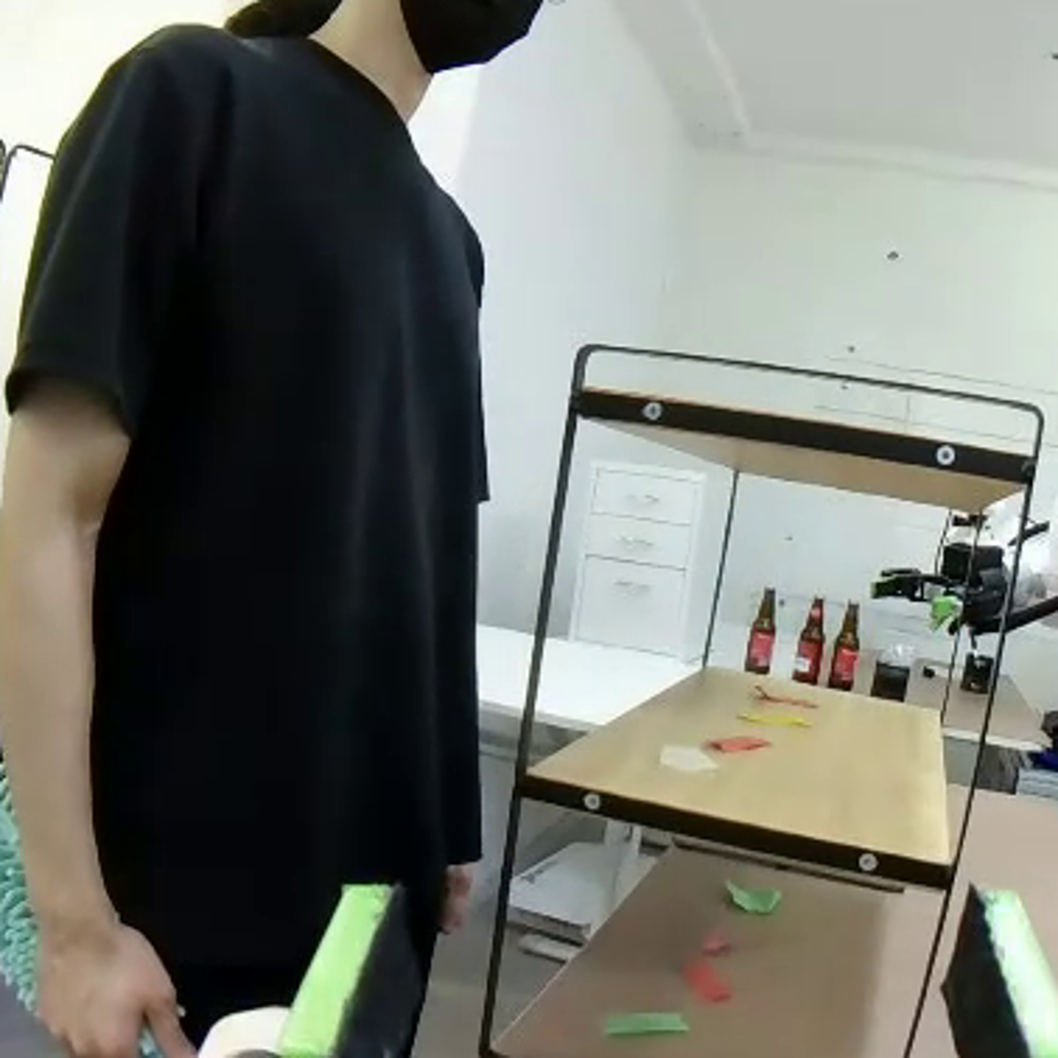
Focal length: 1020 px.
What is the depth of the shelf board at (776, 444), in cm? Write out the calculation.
Actual size ≈ 19.9 cm
Edge pixels: (578, 410), (1022, 487)
Size in pixels = √((1022 − 578)² + (487 − 410)²) = 451 px
Distance = focal length × actual size / size in pixels = 1020 × 19.9 / 451 = 45.0 cm
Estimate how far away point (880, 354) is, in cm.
389.3
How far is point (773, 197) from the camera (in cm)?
395.6
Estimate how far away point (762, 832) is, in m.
0.44
